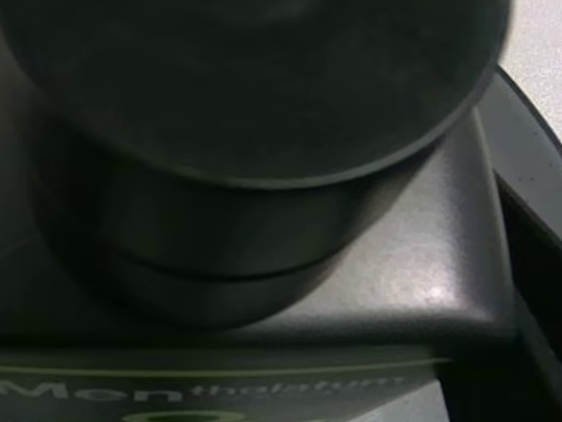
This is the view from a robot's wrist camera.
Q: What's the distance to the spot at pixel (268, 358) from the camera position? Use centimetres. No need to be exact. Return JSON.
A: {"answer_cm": 8}
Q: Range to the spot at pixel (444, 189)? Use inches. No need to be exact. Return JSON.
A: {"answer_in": 4}
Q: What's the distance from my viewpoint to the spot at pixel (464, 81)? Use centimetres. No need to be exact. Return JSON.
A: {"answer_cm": 6}
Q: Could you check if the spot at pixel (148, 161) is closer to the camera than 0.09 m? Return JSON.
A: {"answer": true}
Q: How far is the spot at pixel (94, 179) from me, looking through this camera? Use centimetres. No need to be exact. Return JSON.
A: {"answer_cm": 6}
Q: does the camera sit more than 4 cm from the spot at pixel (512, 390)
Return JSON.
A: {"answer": true}
